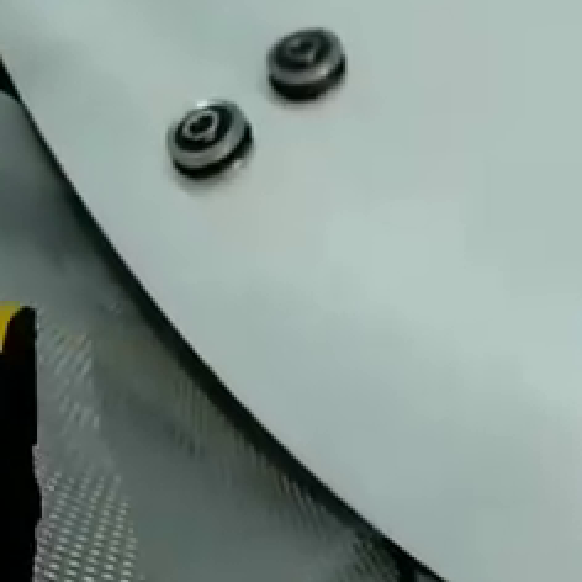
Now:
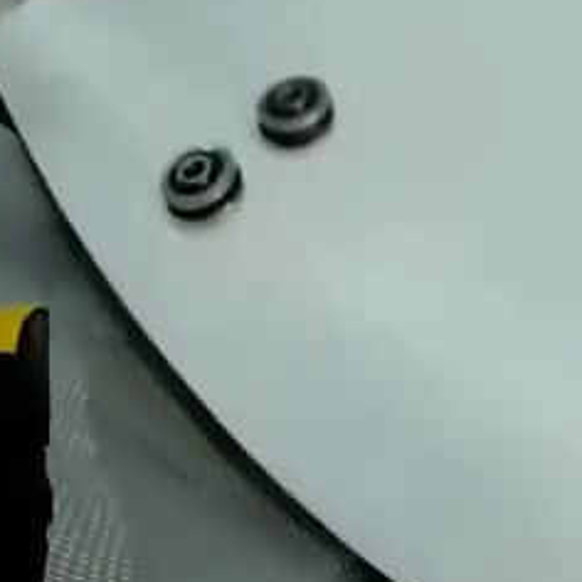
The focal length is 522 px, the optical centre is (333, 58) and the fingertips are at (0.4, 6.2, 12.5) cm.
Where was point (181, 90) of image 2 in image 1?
[184, 55]
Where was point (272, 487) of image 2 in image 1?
[288, 461]
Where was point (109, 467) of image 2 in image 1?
[114, 441]
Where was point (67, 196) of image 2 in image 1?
[72, 162]
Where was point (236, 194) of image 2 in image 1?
[244, 150]
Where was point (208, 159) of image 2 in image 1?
[216, 113]
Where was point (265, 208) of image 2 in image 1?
[275, 165]
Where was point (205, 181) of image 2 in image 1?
[213, 136]
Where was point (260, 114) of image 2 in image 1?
[269, 66]
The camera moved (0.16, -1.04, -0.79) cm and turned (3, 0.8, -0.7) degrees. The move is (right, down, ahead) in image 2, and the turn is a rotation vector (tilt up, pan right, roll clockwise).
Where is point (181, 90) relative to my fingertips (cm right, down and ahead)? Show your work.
Match in image 1: (184, 55)
Lens distortion: small
Corrected for the turn = (184, 55) rotated by (-3, -0.8, 0.7) degrees = (176, 81)
Shift in y = 81 - 90 = -9 px, too small to triangulate
Estimated depth ≈ 35.4 cm
Right of the camera ≈ -10.6 cm
Down from the camera ≈ 2.2 cm
Offset = (right, down, depth) - fingertips = (-10.6, 2.2, 35.4) - (0.4, 6.2, 12.5) = (-11.0, -4.0, 22.9) cm
Between the fingers? no
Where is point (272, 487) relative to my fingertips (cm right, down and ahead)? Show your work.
Match in image 1: (288, 461)
Lens distortion: too large to triangulate
Estimated depth ≈ 15.1 cm
Right of the camera ≈ -2.4 cm
Down from the camera ≈ 16.6 cm
Offset = (right, down, depth) - fingertips = (-2.4, 16.6, 15.1) - (0.4, 6.2, 12.5) = (-2.8, 10.4, 2.6) cm
Between the fingers? no
